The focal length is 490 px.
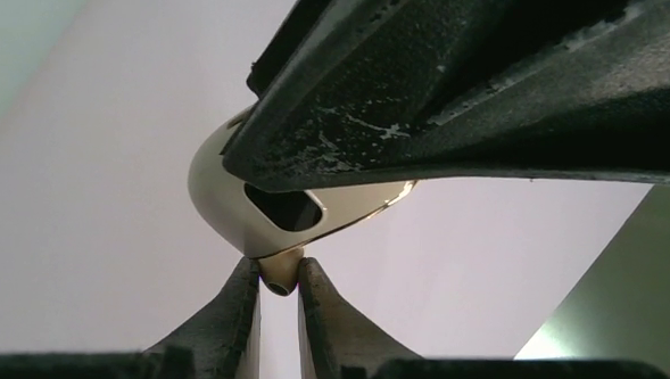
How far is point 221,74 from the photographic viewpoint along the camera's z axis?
2.249 feet

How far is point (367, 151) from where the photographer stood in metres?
0.09

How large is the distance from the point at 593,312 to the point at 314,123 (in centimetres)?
177.9

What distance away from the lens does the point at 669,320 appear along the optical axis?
1589mm

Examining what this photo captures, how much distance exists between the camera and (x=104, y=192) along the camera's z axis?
2.170 ft

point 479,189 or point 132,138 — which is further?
point 479,189

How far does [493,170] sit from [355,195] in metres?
0.03

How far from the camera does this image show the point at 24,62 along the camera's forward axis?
53.7 centimetres

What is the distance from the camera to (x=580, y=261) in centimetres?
92.6

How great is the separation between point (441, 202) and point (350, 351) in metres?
0.75

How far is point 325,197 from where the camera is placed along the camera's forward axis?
0.353ft

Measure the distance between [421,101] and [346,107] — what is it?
0.039ft

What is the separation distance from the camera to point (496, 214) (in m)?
0.85

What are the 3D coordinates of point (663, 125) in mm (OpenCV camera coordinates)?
(50, -10, 81)

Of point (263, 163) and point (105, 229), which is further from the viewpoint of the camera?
point (105, 229)

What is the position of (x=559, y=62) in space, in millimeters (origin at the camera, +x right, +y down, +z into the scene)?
(31, -18, 73)

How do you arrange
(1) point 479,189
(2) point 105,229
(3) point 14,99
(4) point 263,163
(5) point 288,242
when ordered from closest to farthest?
(4) point 263,163 → (5) point 288,242 → (3) point 14,99 → (2) point 105,229 → (1) point 479,189

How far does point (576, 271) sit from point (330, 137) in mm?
958

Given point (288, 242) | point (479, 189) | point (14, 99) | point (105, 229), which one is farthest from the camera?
point (479, 189)

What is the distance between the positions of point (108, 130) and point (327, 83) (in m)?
0.65

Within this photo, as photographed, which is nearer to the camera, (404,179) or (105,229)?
(404,179)

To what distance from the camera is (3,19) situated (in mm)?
411

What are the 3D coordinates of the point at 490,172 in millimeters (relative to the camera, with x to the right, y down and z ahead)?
(27, -3, 89)
